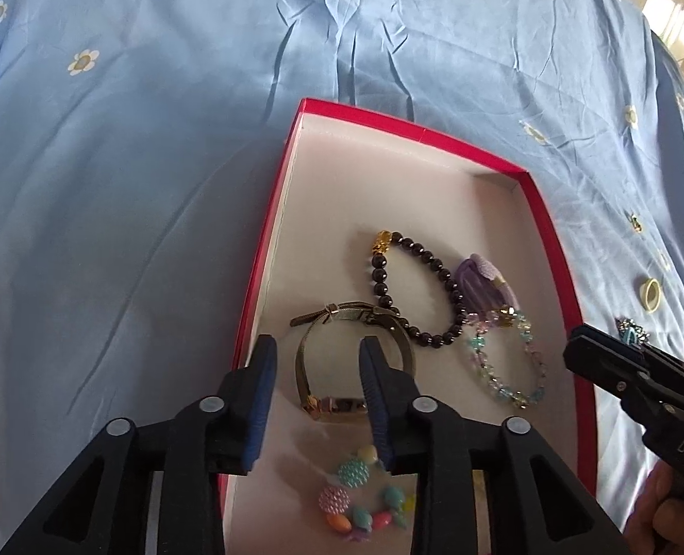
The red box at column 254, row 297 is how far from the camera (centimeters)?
13.1
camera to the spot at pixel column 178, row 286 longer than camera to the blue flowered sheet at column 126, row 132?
no
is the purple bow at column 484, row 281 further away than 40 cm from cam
no
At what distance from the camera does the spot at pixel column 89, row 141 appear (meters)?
0.181
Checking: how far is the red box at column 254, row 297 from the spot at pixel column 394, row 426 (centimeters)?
8.1
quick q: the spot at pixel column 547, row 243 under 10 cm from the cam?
no
